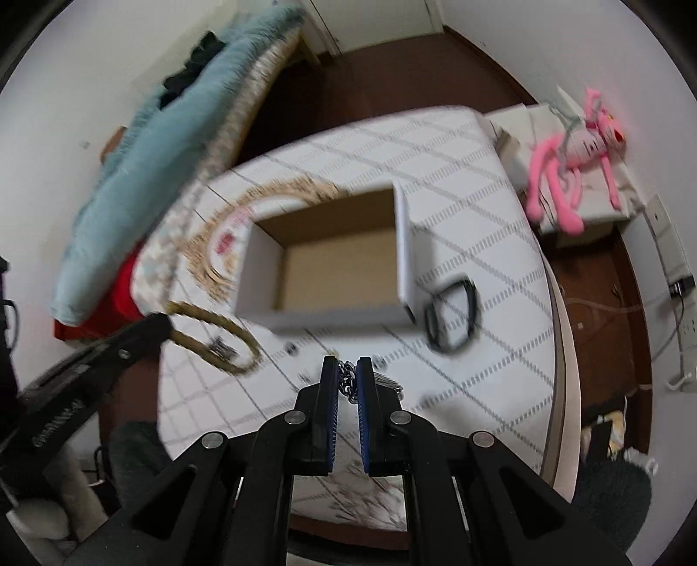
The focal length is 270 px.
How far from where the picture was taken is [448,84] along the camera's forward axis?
0.969 metres

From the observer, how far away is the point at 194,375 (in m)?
0.348

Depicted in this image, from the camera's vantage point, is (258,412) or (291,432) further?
(258,412)

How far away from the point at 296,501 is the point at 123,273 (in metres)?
0.566

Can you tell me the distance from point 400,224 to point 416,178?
137 mm

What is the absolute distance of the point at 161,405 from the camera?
359mm

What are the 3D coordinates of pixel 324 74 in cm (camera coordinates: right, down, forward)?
(-15.5, -156.1, 141.1)

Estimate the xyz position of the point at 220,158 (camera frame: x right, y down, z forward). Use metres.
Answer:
(-0.340, -0.370, 0.600)

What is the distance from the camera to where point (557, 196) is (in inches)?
16.93

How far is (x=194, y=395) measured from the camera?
1.106 ft

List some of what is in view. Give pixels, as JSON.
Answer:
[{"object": "smooth black band", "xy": [453, 313]}, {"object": "silver chain", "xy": [346, 383]}]

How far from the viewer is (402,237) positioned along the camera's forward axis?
216 mm

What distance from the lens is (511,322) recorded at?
0.223 metres

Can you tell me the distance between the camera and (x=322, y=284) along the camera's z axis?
313mm

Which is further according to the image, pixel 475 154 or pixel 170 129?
pixel 170 129

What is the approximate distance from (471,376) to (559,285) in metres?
0.585

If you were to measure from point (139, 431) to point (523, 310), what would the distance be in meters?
0.592

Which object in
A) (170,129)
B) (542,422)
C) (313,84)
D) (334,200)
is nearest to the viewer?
(542,422)
